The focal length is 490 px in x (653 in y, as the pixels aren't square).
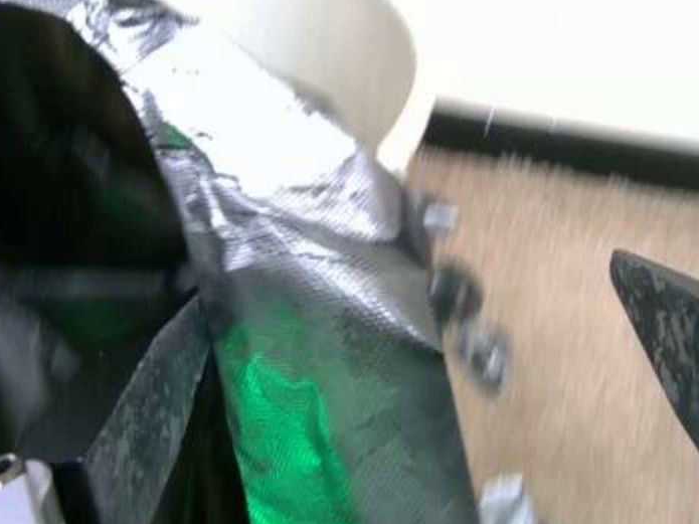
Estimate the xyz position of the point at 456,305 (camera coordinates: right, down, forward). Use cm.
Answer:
(11.3, 3.4, 50.8)

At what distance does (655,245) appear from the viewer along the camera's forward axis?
0.539 metres

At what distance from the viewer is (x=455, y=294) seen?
51.3 cm

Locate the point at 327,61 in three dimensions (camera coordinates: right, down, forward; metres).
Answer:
(-0.016, -0.113, 0.361)

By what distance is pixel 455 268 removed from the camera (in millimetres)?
533

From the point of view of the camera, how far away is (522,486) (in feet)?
1.335

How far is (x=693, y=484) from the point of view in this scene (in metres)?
0.406

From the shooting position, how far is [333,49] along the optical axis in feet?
1.166

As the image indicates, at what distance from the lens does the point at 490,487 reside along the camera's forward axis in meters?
0.405

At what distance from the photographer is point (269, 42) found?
36.5cm

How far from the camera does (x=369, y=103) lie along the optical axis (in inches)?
13.46

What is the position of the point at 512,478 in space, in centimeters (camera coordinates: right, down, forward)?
(13.9, 13.7, 41.0)
